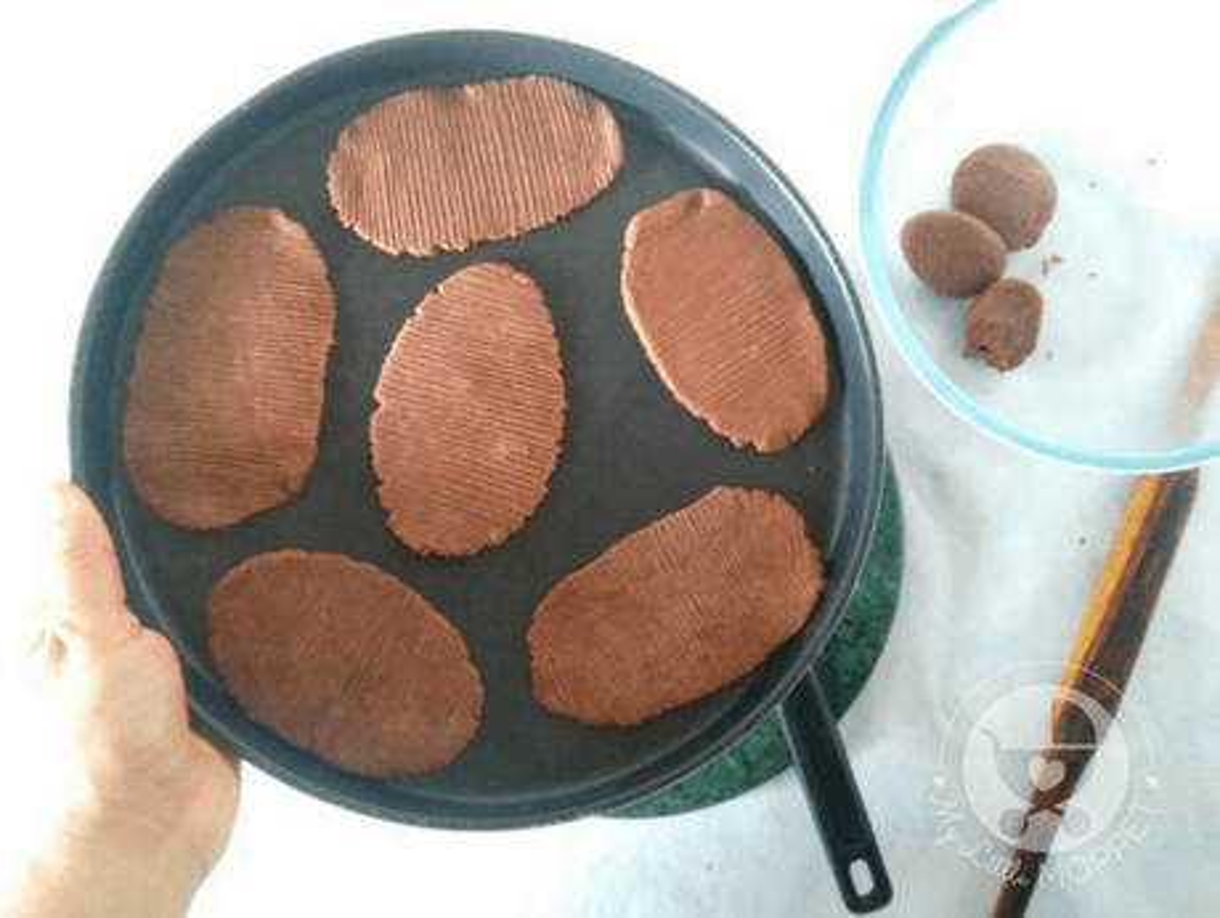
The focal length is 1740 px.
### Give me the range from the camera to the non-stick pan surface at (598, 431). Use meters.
0.577 meters

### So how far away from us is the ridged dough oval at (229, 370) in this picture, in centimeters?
57.0 centimeters

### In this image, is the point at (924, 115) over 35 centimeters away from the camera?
yes

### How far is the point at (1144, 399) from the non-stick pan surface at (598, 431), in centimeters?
20.1 centimeters

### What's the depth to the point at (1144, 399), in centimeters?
62.2 centimeters

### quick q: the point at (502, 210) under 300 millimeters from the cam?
no

